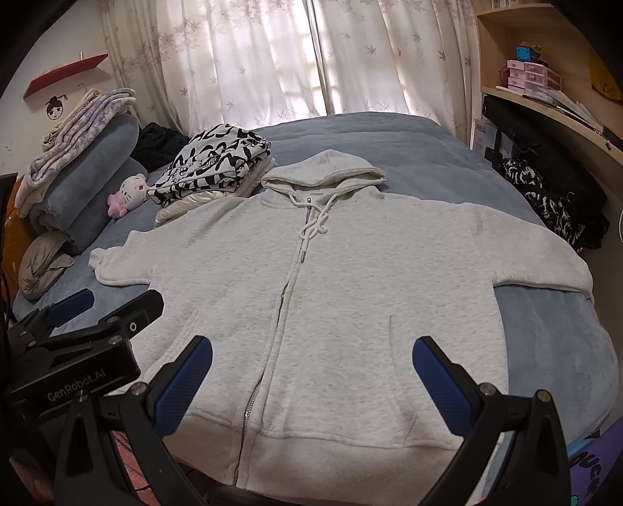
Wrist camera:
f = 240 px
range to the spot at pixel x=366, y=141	0.758 metres
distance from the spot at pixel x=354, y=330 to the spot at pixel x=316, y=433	0.132 metres
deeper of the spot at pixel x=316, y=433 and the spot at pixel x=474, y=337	The spot at pixel x=474, y=337
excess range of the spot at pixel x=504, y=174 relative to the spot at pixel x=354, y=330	0.468 metres
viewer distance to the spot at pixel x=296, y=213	0.488 metres
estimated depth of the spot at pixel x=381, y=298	0.304 metres
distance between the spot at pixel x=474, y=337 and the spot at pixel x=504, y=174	0.980 metres
